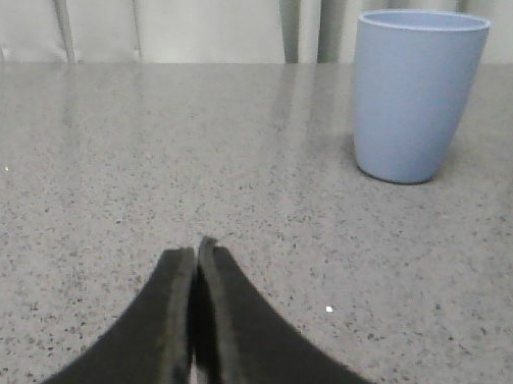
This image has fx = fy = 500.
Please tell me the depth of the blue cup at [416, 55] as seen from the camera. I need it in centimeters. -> 29.9 cm.
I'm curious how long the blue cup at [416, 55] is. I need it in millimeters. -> 122 mm.
